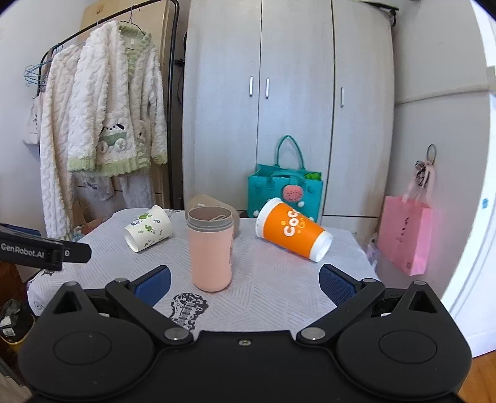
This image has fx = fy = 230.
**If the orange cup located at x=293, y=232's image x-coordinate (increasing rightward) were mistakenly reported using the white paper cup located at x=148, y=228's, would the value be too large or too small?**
too small

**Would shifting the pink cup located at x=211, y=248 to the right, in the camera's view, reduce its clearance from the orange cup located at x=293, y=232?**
yes

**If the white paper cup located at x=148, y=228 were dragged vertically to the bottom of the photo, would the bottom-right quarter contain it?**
no

